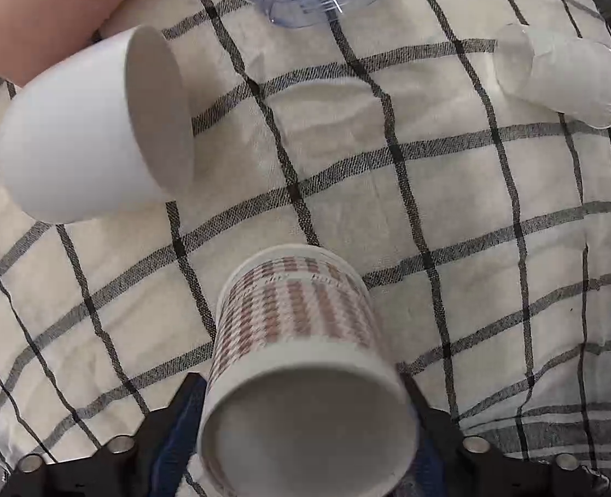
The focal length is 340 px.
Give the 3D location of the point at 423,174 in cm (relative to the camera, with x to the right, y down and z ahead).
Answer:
(5.5, -3.6, 14.9)

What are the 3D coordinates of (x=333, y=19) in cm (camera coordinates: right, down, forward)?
(1.4, -11.1, 13.4)

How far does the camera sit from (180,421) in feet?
0.257

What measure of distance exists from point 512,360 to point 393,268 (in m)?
0.104

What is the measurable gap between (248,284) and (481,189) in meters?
0.122

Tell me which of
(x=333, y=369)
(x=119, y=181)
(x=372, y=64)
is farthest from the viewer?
(x=372, y=64)

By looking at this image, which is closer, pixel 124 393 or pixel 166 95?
pixel 166 95

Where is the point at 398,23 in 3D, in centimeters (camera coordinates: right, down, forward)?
(4.6, -11.4, 13.6)

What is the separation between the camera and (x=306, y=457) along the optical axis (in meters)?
0.067

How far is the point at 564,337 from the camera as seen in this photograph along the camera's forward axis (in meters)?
0.170

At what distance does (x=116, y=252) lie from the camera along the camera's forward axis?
5.67 inches

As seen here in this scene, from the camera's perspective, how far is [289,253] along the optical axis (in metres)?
0.144

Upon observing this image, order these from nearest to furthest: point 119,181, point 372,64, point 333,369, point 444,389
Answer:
point 333,369 < point 119,181 < point 372,64 < point 444,389

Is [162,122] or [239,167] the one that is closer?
[162,122]

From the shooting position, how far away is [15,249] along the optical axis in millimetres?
136

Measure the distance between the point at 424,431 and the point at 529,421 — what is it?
0.186m

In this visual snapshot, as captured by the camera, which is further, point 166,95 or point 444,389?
point 444,389

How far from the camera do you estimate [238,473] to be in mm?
67

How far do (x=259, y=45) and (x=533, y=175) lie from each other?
6.10 inches

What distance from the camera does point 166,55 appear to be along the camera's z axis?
0.105 m

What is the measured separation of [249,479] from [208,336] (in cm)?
9.4

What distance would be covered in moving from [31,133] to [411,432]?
13.7cm

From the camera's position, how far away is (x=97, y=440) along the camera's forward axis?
15.8 centimetres
